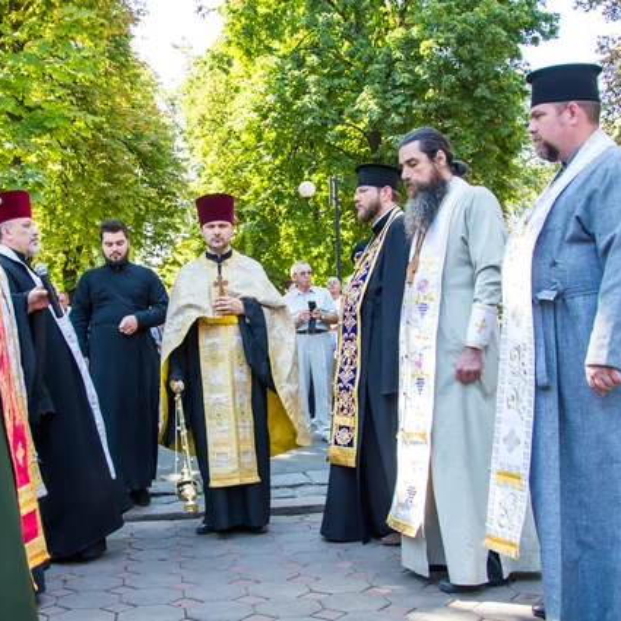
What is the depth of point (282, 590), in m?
4.744
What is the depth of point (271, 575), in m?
5.117
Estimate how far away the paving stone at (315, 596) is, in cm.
457.8
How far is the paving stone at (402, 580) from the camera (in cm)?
483.6
